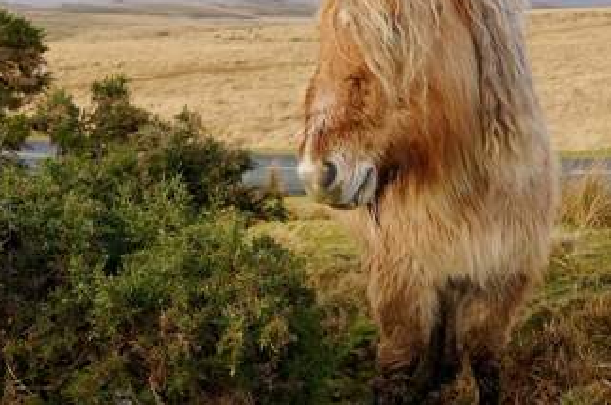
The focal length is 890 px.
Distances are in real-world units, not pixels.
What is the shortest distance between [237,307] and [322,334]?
0.56m

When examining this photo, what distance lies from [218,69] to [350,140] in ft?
129

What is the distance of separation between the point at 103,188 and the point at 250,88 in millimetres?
30699

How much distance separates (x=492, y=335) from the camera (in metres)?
4.46

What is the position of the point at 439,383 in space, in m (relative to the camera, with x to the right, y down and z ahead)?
(0.69, 0.92, 4.70)

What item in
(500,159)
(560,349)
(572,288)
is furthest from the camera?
(572,288)

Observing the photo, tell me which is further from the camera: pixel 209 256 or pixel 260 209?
pixel 260 209

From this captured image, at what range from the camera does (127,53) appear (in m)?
52.4

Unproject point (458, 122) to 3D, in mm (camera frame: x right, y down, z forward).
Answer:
(606, -320, 3544)

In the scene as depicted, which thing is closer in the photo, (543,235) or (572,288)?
(543,235)

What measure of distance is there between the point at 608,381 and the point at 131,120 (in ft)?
12.0

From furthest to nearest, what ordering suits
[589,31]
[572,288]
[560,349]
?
[589,31]
[572,288]
[560,349]

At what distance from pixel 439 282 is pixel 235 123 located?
2373 centimetres

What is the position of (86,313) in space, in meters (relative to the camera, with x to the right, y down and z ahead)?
(-0.84, 0.42, 3.43)

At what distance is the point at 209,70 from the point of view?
4127 centimetres

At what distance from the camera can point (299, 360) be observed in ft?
11.4

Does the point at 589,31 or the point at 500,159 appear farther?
the point at 589,31

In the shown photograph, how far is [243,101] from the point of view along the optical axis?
103 ft

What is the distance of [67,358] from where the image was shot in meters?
3.60

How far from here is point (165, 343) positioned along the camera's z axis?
3.29 metres

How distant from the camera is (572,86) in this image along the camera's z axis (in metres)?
31.6

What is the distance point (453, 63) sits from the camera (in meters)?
3.45

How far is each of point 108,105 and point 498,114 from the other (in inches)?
140
